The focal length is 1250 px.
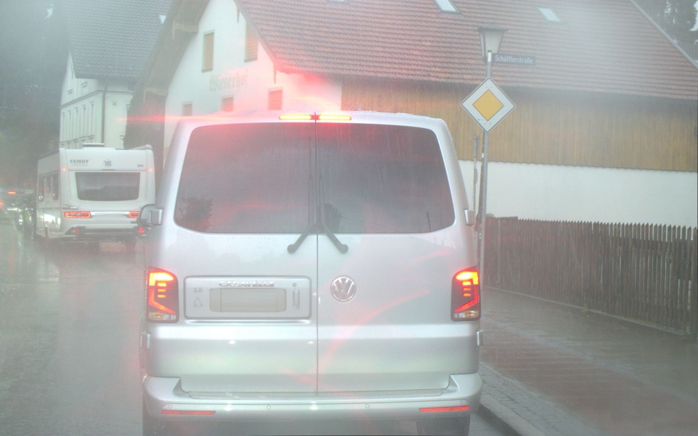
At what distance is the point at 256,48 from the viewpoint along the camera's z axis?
3889 centimetres

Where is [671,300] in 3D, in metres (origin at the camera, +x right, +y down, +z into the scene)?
(3.23, 0.86, 12.37)

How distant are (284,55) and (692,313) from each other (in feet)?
77.4

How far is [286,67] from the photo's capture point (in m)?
34.6

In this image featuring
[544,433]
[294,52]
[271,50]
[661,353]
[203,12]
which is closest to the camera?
[544,433]

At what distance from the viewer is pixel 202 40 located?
4348 cm

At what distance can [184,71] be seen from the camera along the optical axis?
4483cm

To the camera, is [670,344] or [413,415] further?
[670,344]

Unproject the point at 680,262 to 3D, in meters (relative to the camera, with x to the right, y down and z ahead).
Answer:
(3.27, 0.48, 12.18)

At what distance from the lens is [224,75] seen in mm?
41359

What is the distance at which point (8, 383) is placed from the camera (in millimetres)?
10028

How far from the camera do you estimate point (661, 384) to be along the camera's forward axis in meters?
9.24

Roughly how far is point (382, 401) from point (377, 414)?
0.25 ft

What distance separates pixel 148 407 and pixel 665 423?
331cm

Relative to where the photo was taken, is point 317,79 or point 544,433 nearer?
point 544,433

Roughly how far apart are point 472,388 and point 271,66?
32056 millimetres

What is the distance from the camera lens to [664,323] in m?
12.6

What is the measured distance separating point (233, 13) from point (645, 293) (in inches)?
1164

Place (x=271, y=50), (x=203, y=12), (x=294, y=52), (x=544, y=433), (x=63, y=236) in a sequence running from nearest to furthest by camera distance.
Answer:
(x=544, y=433)
(x=63, y=236)
(x=294, y=52)
(x=271, y=50)
(x=203, y=12)

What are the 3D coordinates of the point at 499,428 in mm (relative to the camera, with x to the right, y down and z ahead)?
(773, 1081, 6292)

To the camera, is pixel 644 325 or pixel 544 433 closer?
pixel 544 433

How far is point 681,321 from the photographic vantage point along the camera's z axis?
12158mm

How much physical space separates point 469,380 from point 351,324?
67 cm
